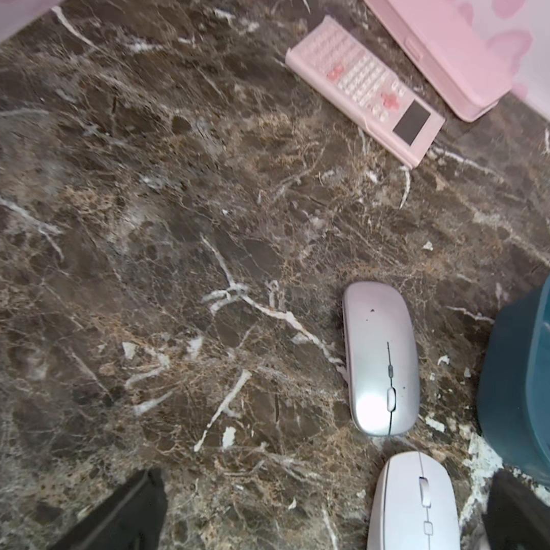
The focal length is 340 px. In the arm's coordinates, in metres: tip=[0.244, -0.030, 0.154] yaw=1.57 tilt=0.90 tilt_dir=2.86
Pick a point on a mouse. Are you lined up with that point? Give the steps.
Mouse: at (379, 332)
Spot straight below the gripper: (247, 462)
Gap right in the image ~ 0.087 m
Gap up in the image ~ 0.082 m
Image right, in the arm's axes = (cos(yaw), sin(yaw)) = (cos(1.57), sin(1.57)) = (0.001, 1.000)
Image up, in the arm's axes = (-sin(yaw), cos(yaw)) = (-1.000, 0.001)
Move = gap right * image right + gap up * image up = 0.087 * (0.001, 1.000) + 0.082 * (-1.000, 0.001) = (-0.082, 0.087) m
New position = tip + move = (0.244, -0.030) + (-0.082, 0.087) = (0.162, 0.057) m
Length of the move = sqrt((-0.082)**2 + 0.087**2) = 0.120 m
Lined up (within 0.02 m)? 0.120 >= 0.02, so no
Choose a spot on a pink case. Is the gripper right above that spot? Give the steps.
Pink case: at (471, 76)
Spot straight below the gripper: (247, 462)
Gap right in the image ~ 0.215 m
Gap up in the image ~ 0.371 m
Image right, in the arm's axes = (cos(yaw), sin(yaw)) = (cos(1.57), sin(1.57)) = (0.001, 1.000)
Image up, in the arm's axes = (-sin(yaw), cos(yaw)) = (-1.000, 0.001)
Move = gap right * image right + gap up * image up = 0.215 * (0.001, 1.000) + 0.371 * (-1.000, 0.001) = (-0.371, 0.215) m
New position = tip + move = (0.244, -0.030) + (-0.371, 0.215) = (-0.127, 0.185) m
Length of the move = sqrt((-0.371)**2 + 0.215**2) = 0.429 m
Lined up (within 0.02 m)? 0.429 >= 0.02, so no
